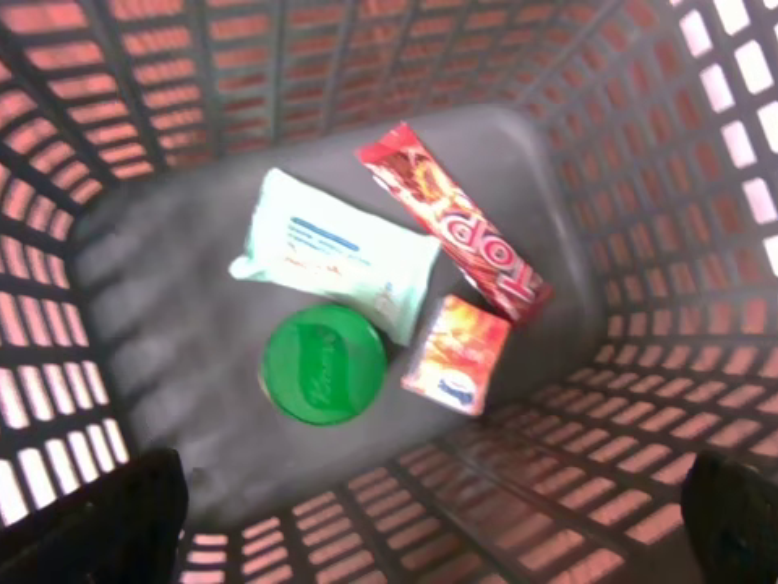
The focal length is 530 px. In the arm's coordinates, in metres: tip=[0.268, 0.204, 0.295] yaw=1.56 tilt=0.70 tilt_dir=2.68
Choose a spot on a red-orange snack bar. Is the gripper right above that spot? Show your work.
Red-orange snack bar: at (402, 164)
Going straight down, the gripper lands at: (292, 410)
Offset right in the picture ≈ 0.078 m
Offset up in the picture ≈ 0.179 m
Picture right, in the arm's axes = (cos(yaw), sin(yaw)) = (cos(1.56), sin(1.56)) = (0.011, 1.000)
Picture up, in the arm's axes = (-sin(yaw), cos(yaw)) = (-1.000, 0.011)
Move = offset right × picture right + offset up × picture up = 0.078 × (0.011, 1.000) + 0.179 × (-1.000, 0.011) = (-0.178, 0.080) m
Target = tip + move = (0.268, 0.204) + (-0.178, 0.080) = (0.090, 0.284) m
Distance to move = √((-0.178)² + 0.080²) = 0.195 m
Lined up (within 0.02 m)? 0.195 ≥ 0.02, so no
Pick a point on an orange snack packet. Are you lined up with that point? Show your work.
Orange snack packet: at (456, 357)
Going straight down, the gripper lands at: (292, 410)
Offset right in the picture ≈ 0.115 m
Offset up in the picture ≈ 0.033 m
Picture right, in the arm's axes = (cos(yaw), sin(yaw)) = (cos(1.56), sin(1.56)) = (0.011, 1.000)
Picture up, in the arm's axes = (-sin(yaw), cos(yaw)) = (-1.000, 0.011)
Move = offset right × picture right + offset up × picture up = 0.115 × (0.011, 1.000) + 0.033 × (-1.000, 0.011) = (-0.032, 0.115) m
Target = tip + move = (0.268, 0.204) + (-0.032, 0.115) = (0.236, 0.319) m
Distance to move = √((-0.032)² + 0.115²) = 0.119 m
Lined up (within 0.02 m)? 0.119 ≥ 0.02, so no
